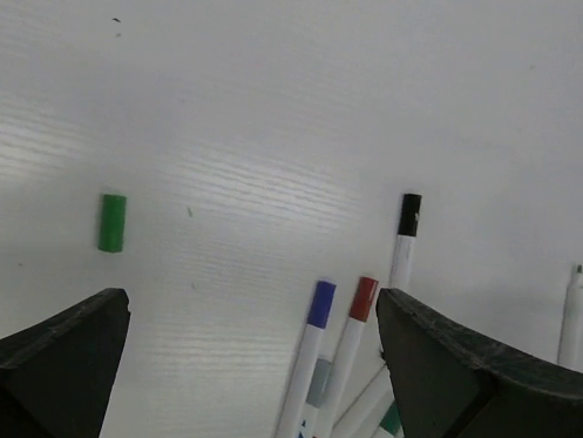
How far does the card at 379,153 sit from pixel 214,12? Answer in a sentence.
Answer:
No card in view, so I can't say.
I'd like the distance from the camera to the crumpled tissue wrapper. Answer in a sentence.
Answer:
I can't see the crumpled tissue wrapper here.
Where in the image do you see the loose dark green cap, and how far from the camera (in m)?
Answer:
112,222, 0.237m
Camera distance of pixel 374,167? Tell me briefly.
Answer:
0.320m from the camera.
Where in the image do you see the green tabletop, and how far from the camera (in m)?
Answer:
I'd need a view that shows the green tabletop, and this one doesn't.
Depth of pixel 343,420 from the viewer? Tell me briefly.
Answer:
Roughly 0.320m.
